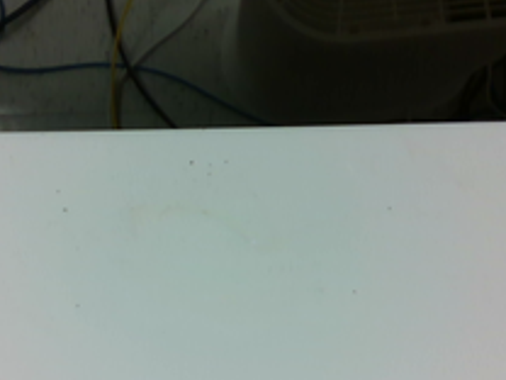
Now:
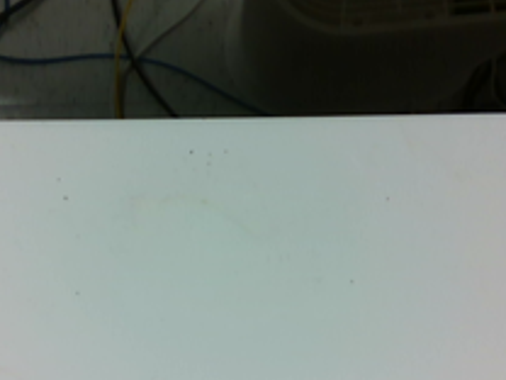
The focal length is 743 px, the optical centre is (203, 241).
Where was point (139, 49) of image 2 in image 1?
[135, 58]
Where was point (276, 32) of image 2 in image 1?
[272, 40]
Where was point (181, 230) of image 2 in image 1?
[180, 241]
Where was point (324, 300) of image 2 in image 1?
[326, 311]
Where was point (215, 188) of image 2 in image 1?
[214, 199]
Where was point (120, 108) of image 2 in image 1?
[116, 117]
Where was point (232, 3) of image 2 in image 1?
[227, 11]
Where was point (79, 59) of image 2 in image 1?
[75, 68]
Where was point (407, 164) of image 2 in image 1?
[408, 173]
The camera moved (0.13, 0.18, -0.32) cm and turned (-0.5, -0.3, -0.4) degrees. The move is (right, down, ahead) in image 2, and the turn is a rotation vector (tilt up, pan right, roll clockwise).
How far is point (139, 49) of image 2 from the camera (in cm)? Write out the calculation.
In image 1: (135, 58)
Lens distortion: small
With the camera's turn undone = (135, 58) rotated by (0.5, 0.3, 0.4) degrees = (140, 51)
Disparity in y = 51 - 49 = 2 px, too small to triangulate
Estimated depth ~ 131.4 cm
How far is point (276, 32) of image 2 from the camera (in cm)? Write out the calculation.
In image 1: (272, 40)
Lens distortion: small
With the camera's turn undone = (272, 40) rotated by (0.5, 0.3, 0.4) degrees = (278, 33)
Disparity in x = 278 - 276 = 2 px, too small to triangulate
Estimated depth ~ 94.5 cm
